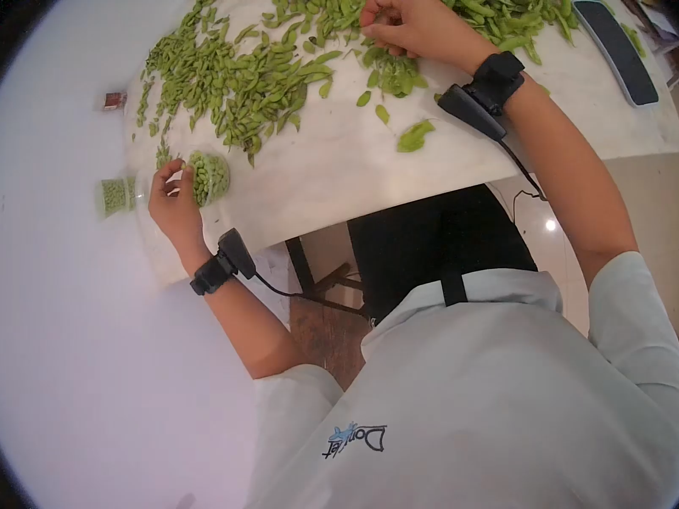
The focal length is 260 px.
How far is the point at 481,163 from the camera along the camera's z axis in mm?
240

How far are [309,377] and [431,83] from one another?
1.229 feet

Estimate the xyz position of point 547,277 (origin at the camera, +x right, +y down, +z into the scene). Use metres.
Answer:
(0.301, 0.031, 0.291)

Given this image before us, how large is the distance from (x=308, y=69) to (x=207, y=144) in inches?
8.94

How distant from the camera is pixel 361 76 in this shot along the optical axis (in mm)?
261

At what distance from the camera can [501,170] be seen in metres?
0.23

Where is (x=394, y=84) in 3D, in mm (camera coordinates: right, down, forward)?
(59, -196, 248)

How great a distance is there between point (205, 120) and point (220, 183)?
14.4 cm

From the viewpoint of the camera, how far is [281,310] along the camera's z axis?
1.10 metres

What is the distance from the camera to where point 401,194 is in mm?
294

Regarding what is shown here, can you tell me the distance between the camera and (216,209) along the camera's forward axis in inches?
17.03

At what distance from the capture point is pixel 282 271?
3.727ft

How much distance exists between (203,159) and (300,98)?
0.589ft

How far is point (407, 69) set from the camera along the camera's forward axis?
234mm

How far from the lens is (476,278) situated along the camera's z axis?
32.7 cm

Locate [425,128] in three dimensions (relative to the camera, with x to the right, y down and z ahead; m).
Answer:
(0.090, -0.138, 0.247)
